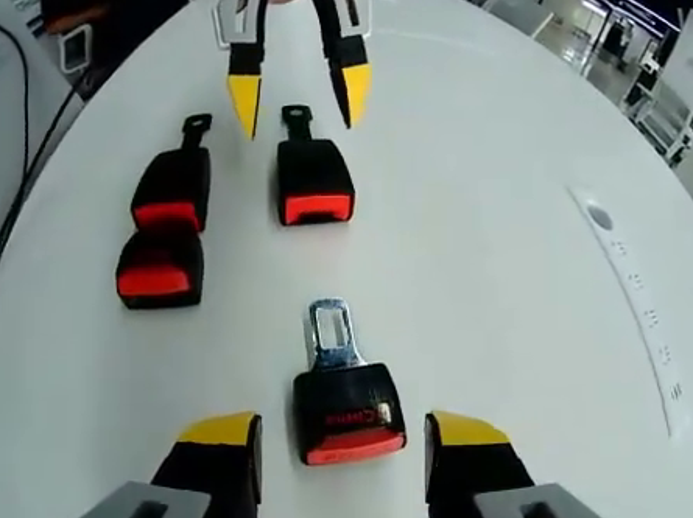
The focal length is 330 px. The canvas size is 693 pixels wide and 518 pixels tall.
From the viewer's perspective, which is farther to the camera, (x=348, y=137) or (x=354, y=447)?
(x=348, y=137)

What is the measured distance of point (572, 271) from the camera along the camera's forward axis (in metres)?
0.262

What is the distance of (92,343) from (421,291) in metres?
0.220

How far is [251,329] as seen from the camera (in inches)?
7.23

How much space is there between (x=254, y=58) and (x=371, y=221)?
145mm

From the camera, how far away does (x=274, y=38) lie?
448 millimetres

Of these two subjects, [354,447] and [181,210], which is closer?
[354,447]

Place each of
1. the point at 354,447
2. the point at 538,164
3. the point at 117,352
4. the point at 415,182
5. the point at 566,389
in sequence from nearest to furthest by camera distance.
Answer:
the point at 354,447
the point at 117,352
the point at 566,389
the point at 415,182
the point at 538,164

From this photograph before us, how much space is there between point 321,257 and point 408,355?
0.282 ft

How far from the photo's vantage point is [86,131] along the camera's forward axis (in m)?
0.272

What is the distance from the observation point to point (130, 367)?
0.154 m

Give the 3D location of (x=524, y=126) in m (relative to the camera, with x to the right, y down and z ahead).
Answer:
(0.247, -0.185, 0.384)

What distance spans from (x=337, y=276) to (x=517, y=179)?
240 mm

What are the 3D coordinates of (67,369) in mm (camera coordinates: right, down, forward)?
(-173, 67, 142)

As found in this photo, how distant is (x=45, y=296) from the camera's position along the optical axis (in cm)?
16.4

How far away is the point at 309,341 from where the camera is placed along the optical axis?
0.186m

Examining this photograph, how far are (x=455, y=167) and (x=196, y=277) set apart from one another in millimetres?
253

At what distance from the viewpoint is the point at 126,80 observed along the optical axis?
34.0 cm

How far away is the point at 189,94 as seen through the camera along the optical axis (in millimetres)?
322

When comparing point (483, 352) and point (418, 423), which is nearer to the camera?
point (418, 423)

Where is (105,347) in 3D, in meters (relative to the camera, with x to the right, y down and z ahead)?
(-0.147, 0.053, 0.157)

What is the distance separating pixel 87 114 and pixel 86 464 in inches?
15.48

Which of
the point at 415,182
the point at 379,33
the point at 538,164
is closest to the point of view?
the point at 415,182
